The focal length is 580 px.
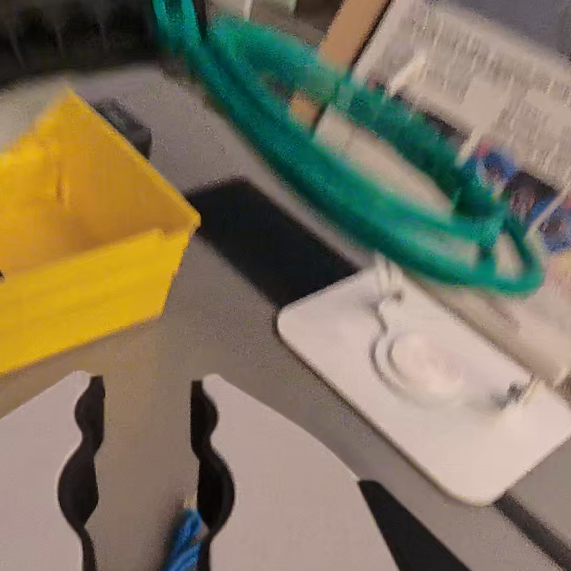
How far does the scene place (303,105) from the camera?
1.517 feet

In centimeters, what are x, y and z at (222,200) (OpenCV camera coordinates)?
(-7.6, -8.6, 66.0)

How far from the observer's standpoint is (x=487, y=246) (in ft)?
0.615

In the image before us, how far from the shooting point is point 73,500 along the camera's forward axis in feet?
0.284

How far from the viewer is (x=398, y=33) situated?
42.7 cm

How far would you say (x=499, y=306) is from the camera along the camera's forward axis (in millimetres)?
376

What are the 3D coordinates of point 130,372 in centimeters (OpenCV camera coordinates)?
(-12.4, 6.9, 44.2)

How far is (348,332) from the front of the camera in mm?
545

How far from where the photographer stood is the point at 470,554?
40.8 cm

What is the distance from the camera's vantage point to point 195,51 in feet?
0.576

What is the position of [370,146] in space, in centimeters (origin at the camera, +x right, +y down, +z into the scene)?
(4.8, -8.3, 42.9)

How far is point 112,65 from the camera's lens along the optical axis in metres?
0.204
